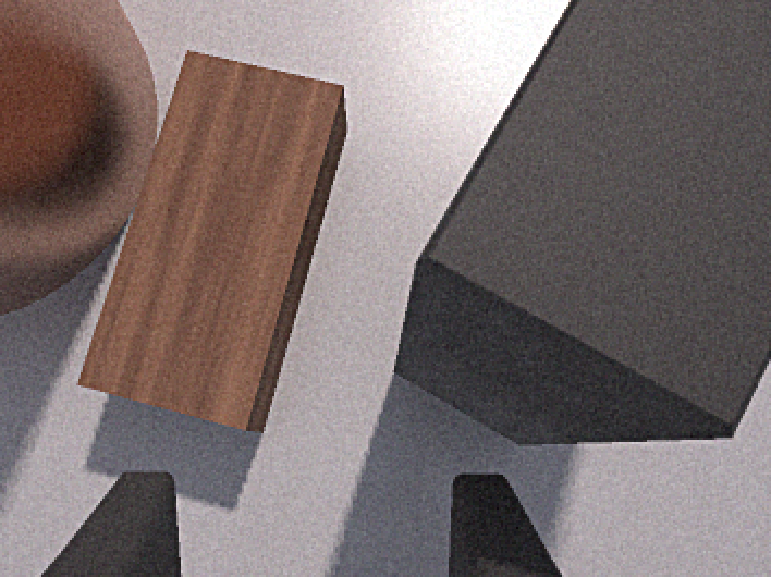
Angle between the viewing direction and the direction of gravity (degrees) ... 12
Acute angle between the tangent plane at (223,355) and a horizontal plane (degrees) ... 0
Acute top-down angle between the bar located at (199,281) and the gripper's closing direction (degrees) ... 76
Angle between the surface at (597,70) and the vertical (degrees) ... 90
